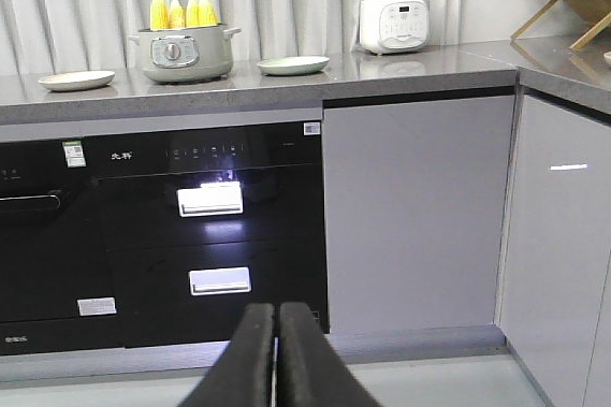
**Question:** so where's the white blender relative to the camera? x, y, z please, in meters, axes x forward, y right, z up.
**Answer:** 1.592, 0.345, 0.606

